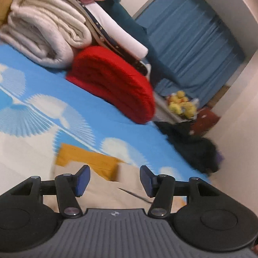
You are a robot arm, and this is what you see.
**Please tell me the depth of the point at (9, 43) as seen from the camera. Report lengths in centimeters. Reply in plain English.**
Looking through the camera, the point at (9, 43) is about 53.0 cm away.

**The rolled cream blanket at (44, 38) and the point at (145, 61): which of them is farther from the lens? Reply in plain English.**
Of the rolled cream blanket at (44, 38) and the point at (145, 61), the more distant from the viewpoint is the point at (145, 61).

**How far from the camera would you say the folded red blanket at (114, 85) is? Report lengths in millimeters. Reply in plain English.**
The folded red blanket at (114, 85) is at a depth of 775 mm.

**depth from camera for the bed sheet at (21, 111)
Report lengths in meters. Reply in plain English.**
The camera sees the bed sheet at (21, 111) at a depth of 0.345 m.

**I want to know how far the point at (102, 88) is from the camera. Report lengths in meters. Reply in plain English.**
In camera coordinates, the point at (102, 88) has a depth of 0.792 m.

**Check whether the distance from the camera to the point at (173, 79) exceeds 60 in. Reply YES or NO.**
NO.

